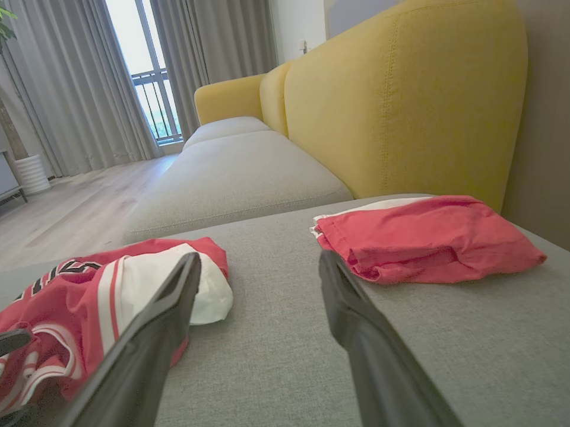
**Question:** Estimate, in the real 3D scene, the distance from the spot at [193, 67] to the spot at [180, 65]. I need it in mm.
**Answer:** 145 mm

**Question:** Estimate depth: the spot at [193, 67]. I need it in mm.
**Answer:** 3301 mm

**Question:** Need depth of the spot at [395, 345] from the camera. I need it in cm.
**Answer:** 6.9 cm

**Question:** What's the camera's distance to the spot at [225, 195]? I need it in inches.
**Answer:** 26.5 in

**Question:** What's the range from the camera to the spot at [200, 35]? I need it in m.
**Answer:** 3.212 m

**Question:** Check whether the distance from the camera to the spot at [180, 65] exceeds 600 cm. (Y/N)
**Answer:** N

